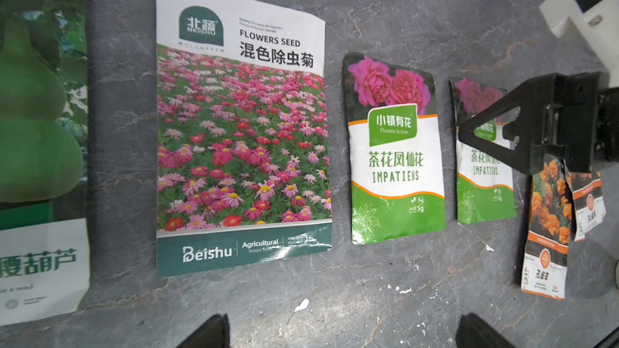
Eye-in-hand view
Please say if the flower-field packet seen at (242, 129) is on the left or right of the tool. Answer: For the flower-field packet seen at (242, 129), it's left.
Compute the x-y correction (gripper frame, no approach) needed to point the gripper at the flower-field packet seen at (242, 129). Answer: Go 6.7 centimeters to the left and 4.1 centimeters up.
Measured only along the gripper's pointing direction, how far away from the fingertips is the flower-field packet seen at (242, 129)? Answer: Looks like 10.3 centimeters.
